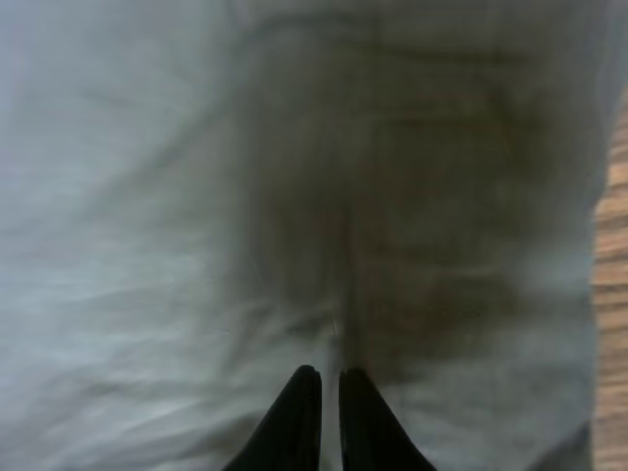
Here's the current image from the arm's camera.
Query: Is it the case that point x=241, y=361 is closer to the camera than point x=547, y=157? Answer yes or no.
Result: no
Query: dist point x=564, y=192 to point x=623, y=253?
Result: They're about 2.2 centimetres apart.
Query: Please report the distance between the lens and point x=466, y=292.
Result: Looks like 11.3 centimetres.
Query: Estimate depth: point x=564, y=192.
Result: I'd estimate 9.9 centimetres.
Query: Camera distance of point x=530, y=175?
Result: Maybe 9.9 centimetres.
Query: For the log: distance between point x=241, y=361 and point x=54, y=147?
Result: I get 8.3 centimetres.
Query: Camera distance of point x=54, y=147?
Result: Point x=54, y=147 sits about 11.8 centimetres away.
